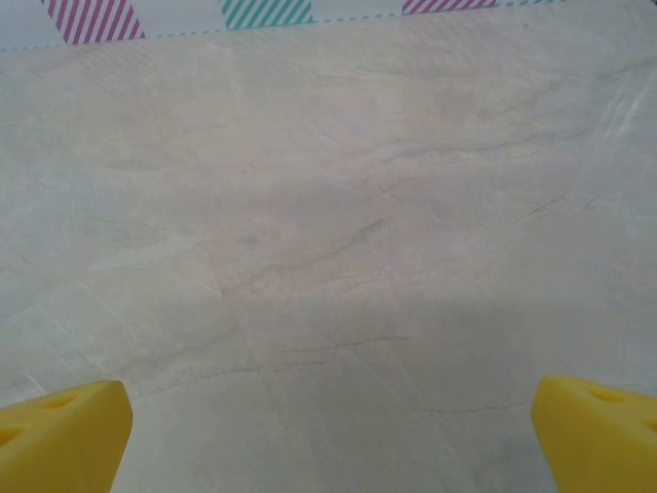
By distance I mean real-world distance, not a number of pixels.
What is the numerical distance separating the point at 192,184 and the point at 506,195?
0.630 feet

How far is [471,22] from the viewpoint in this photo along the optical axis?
34.8 cm

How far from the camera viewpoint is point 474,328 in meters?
0.185

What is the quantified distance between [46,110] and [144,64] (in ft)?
0.296

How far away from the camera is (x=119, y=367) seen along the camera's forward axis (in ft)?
0.623

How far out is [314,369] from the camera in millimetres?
180

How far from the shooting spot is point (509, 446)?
0.508 feet

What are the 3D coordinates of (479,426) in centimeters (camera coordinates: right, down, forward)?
(6.2, 7.1, 16.0)

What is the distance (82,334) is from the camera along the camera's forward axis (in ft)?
0.664

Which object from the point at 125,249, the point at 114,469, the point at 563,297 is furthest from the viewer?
the point at 125,249

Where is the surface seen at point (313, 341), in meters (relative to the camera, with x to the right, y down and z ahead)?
(-0.005, 0.044, 0.188)

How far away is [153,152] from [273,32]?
6.89 inches

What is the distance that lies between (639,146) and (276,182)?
0.222 m

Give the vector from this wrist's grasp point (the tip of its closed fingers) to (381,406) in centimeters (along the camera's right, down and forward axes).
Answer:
(2.3, 3.1, 7.5)

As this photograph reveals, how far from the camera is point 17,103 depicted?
342 mm

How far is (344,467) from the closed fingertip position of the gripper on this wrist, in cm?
8.1

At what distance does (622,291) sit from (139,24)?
459 mm

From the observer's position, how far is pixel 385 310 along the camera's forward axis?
19.4 cm

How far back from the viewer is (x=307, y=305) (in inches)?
7.87

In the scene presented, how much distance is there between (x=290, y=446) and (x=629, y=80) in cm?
32.4

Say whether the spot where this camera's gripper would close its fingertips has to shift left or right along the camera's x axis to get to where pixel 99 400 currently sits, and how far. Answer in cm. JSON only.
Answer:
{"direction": "left", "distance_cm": 4.9}

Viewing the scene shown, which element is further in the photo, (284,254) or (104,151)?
(104,151)

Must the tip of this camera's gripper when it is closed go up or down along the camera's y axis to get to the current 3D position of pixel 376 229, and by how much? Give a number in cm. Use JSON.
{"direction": "up", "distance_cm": 4.5}

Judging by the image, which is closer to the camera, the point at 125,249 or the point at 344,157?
the point at 125,249

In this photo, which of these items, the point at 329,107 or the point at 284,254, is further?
the point at 329,107

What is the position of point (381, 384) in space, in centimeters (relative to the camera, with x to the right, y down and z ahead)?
(2.5, 5.9, 17.3)

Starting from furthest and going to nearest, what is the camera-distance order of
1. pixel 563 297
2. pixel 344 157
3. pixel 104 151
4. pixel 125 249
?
pixel 104 151, pixel 344 157, pixel 125 249, pixel 563 297
